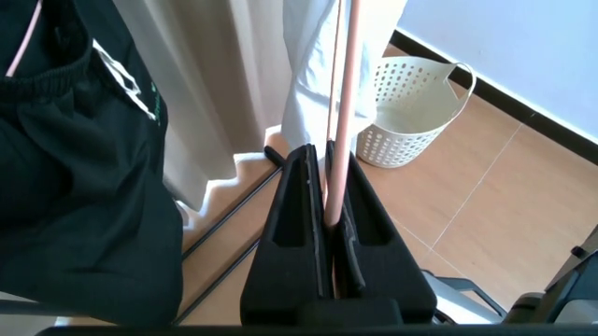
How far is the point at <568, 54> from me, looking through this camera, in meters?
That's 1.19 meters.
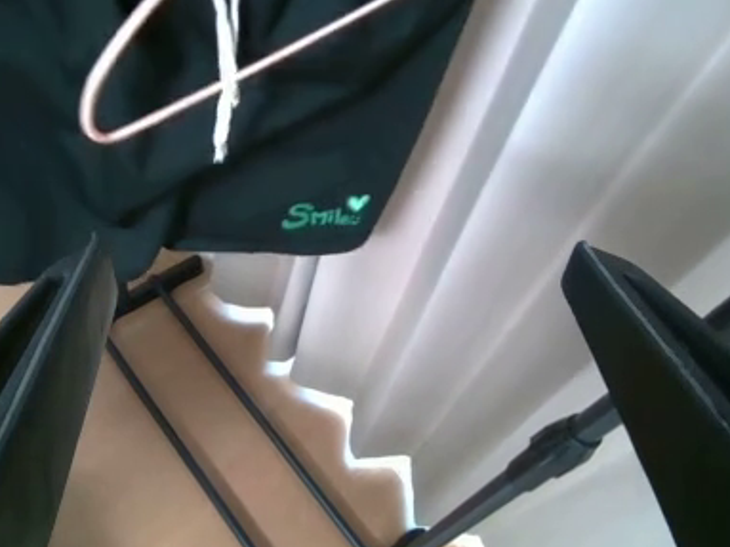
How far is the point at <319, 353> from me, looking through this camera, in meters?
That's 1.21 meters.
